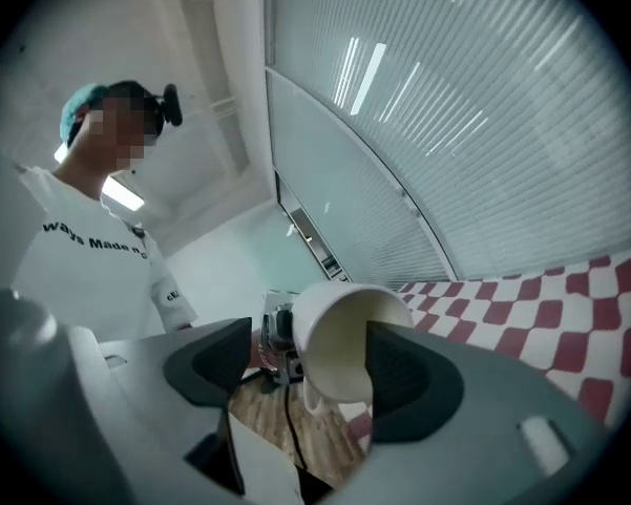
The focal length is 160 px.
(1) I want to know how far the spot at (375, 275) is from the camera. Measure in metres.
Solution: 1.150 meters
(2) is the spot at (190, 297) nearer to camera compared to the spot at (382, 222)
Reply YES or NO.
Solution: NO
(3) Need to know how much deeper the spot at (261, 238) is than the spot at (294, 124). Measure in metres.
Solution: 1.644 meters
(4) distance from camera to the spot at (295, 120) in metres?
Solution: 0.868 meters
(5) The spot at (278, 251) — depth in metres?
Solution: 2.570 meters
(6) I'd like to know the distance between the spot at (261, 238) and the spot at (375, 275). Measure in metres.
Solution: 1.980 meters
